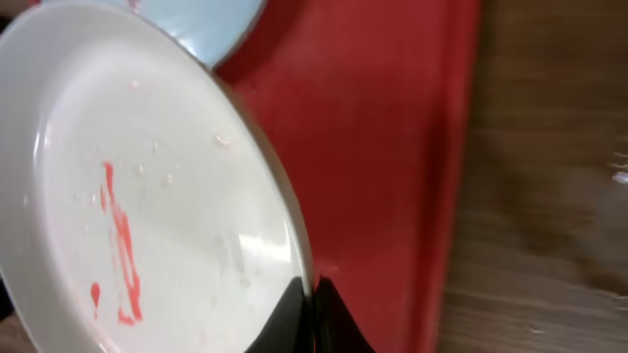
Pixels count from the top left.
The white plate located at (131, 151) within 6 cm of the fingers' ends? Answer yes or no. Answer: no
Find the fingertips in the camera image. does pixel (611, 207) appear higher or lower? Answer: higher
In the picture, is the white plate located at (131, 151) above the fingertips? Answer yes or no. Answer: yes
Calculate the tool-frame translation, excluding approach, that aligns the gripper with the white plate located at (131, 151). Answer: left: 7.4 cm; up: 2.6 cm
